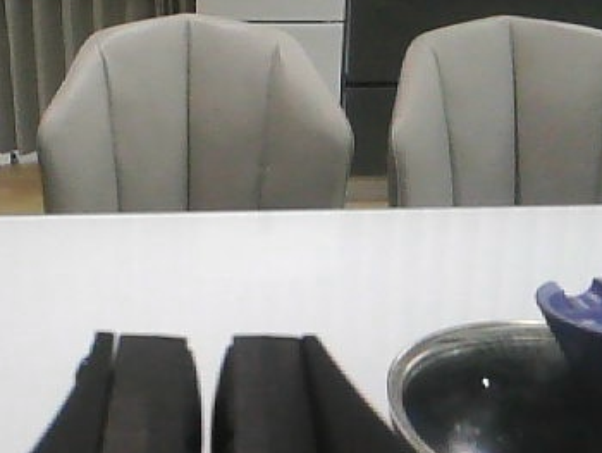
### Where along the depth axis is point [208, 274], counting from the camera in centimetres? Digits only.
73.1

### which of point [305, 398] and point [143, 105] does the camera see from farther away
point [143, 105]

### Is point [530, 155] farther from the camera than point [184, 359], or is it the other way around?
point [530, 155]

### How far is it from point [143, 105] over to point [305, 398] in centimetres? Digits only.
125.6

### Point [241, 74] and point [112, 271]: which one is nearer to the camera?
point [112, 271]

